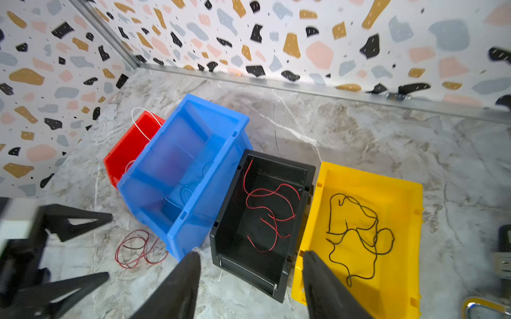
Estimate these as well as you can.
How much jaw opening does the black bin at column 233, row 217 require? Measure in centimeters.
11.8 cm

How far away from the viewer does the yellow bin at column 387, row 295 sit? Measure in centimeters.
22.2 cm

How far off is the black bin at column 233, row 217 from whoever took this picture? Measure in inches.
11.9 in

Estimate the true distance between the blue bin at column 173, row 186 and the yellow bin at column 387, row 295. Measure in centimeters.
38.3 cm

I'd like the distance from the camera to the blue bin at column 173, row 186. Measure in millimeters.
376 mm

